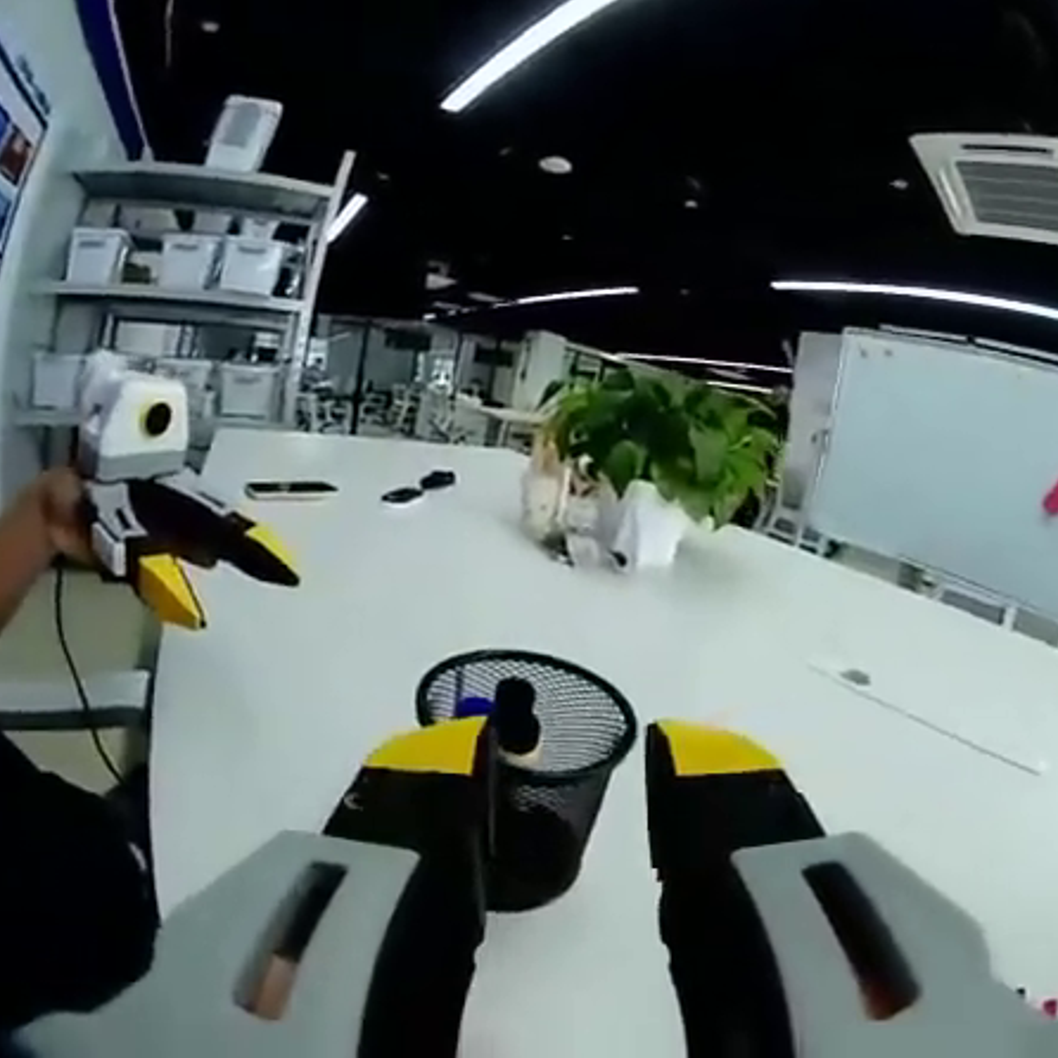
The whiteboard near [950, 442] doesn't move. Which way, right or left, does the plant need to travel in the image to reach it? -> right
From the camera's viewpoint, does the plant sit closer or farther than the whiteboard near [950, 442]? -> closer
